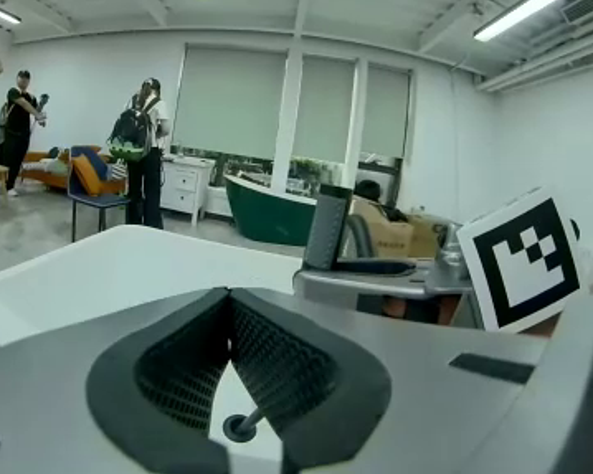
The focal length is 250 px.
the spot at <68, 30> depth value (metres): 1.9
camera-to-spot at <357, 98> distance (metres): 3.1
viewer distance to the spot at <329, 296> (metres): 0.2
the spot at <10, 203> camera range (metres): 1.6
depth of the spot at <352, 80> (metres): 3.1
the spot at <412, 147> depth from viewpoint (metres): 3.3
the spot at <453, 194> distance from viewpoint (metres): 3.5
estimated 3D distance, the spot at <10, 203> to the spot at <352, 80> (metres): 4.7
